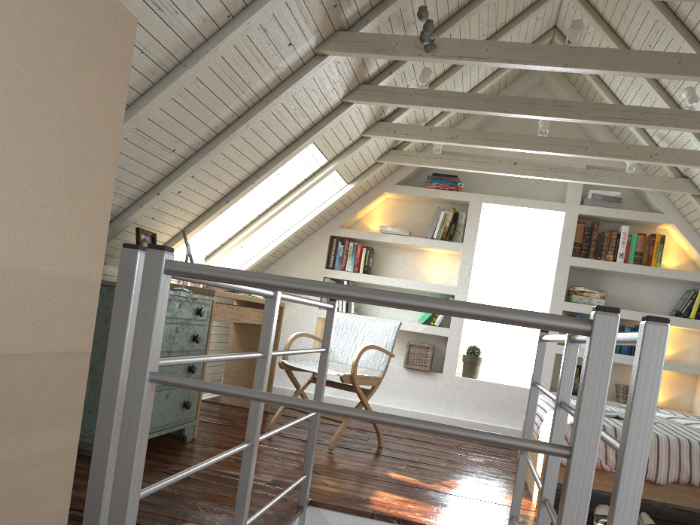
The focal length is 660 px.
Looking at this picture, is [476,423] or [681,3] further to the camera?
[476,423]

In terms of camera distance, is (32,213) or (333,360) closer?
(32,213)

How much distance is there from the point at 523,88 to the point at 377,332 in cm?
227

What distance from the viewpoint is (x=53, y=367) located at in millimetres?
1795

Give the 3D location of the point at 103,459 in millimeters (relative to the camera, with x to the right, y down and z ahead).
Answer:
(-402, 320, 1043)

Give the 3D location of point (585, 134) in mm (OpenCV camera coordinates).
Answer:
(1791, -959, 5199)

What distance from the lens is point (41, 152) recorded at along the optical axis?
5.50 ft

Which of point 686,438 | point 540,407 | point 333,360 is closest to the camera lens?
point 686,438

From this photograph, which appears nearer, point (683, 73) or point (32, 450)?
point (32, 450)

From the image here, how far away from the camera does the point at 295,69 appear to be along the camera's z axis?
9.86ft

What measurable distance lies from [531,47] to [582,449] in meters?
2.26

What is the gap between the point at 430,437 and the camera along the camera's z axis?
15.4 feet

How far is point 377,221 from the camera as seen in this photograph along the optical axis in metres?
5.42

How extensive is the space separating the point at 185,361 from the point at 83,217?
0.77 meters

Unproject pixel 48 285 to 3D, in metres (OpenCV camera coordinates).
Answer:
(-0.80, 0.06, 1.74)

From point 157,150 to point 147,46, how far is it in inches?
25.0

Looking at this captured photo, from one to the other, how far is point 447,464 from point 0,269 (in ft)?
9.43

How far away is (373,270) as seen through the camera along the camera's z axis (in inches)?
212

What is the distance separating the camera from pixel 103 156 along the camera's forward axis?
6.37 ft

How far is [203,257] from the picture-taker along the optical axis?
420 centimetres

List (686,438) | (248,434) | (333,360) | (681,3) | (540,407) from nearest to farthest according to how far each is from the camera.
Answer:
(248,434) < (686,438) < (681,3) < (540,407) < (333,360)

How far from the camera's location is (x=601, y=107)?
3.30 metres

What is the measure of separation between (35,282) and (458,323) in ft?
12.2
